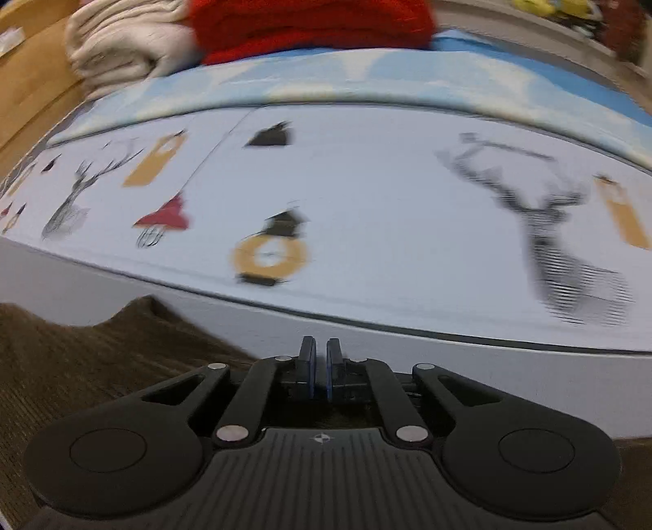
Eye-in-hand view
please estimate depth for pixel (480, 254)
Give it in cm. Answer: 24.5
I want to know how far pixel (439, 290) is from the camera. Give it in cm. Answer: 23.1
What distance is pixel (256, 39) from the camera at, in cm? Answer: 58.9
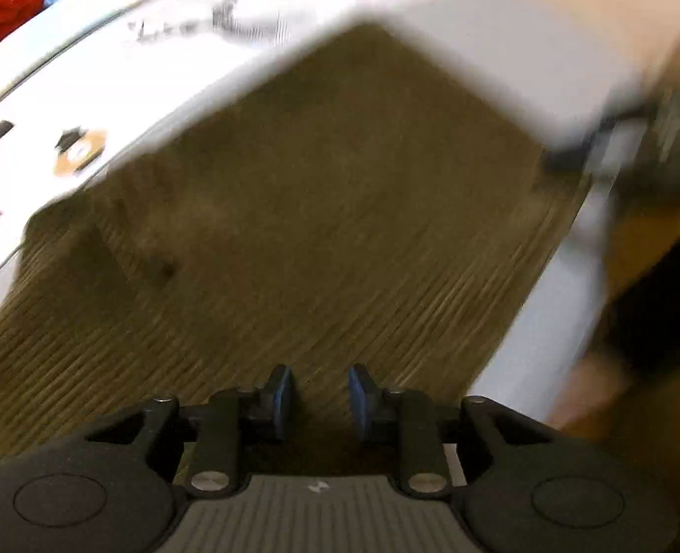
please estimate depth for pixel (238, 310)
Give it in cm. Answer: 16.2
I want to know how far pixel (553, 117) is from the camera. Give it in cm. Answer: 30.2
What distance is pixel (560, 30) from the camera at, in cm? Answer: 44.4
